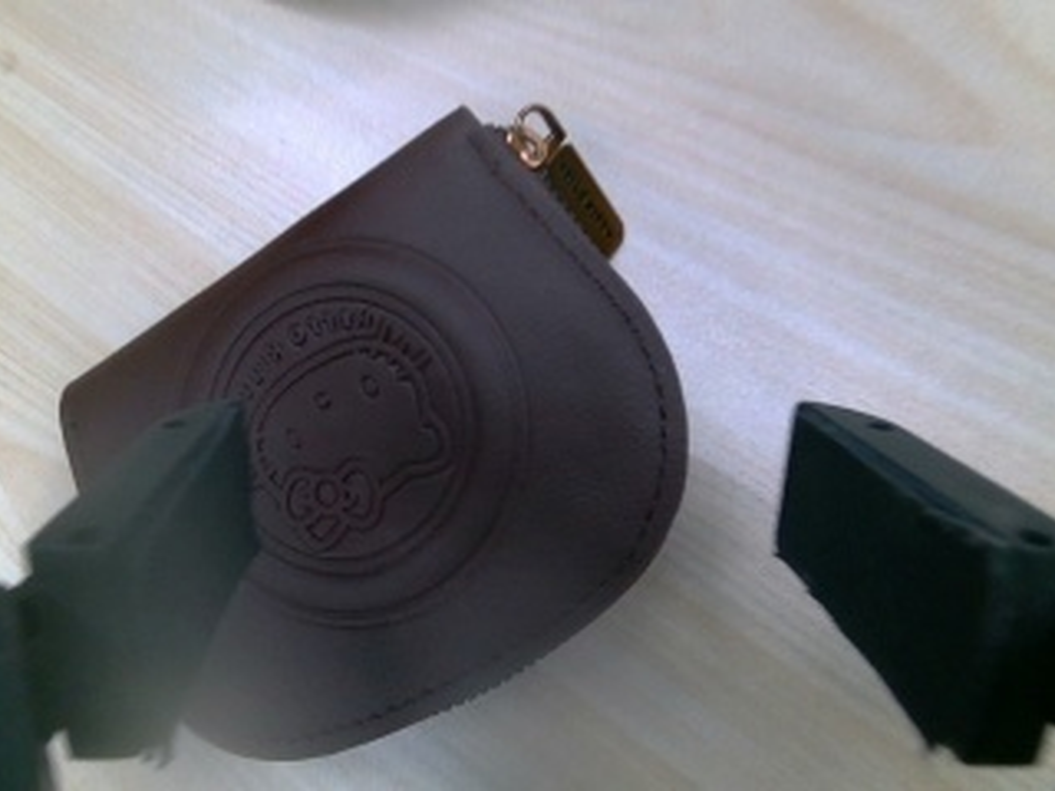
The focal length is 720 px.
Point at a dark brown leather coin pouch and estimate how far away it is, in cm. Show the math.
Position in the image: (430, 337)
Endpoints: (253, 258), (524, 664)
Apparent size = √((524 − 253)² + (664 − 258)²) = 488 px
Actual size ≈ 8.3 cm
Depth = focal length × actual size / apparent size = 720 × 8.3 / 488 = 12.2 cm
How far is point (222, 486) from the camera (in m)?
0.086
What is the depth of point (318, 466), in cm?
12.1
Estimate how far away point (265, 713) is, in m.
0.122
